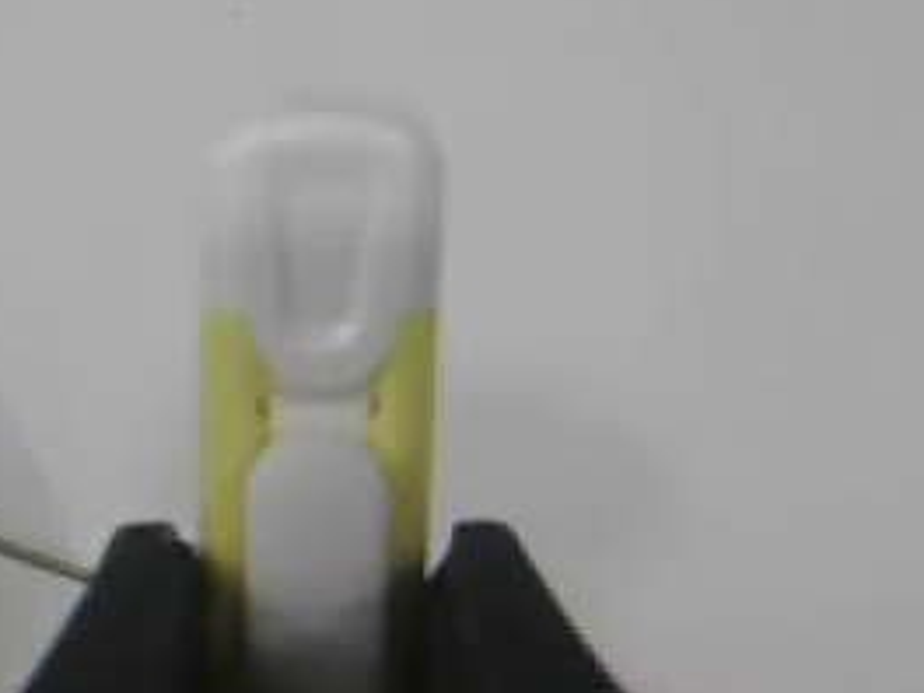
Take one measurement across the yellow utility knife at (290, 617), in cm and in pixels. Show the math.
Physical span ≈ 1.2 cm
Endpoints: (216, 617), (412, 618)
Span in the image = √((412 − 216)² + (618 − 617)²) = 196 px
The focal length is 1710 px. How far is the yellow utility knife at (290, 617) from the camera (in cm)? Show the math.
Depth = focal length × physical span / span in the image = 1710 × 1.2 / 196 = 10.5 cm
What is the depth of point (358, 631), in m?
0.11
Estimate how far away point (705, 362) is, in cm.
35.7
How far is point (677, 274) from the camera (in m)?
0.37
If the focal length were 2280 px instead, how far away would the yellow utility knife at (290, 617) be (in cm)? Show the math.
Depth = focal length × physical span / span in the image = 2280 × 1.2 / 196 = 14.0 cm
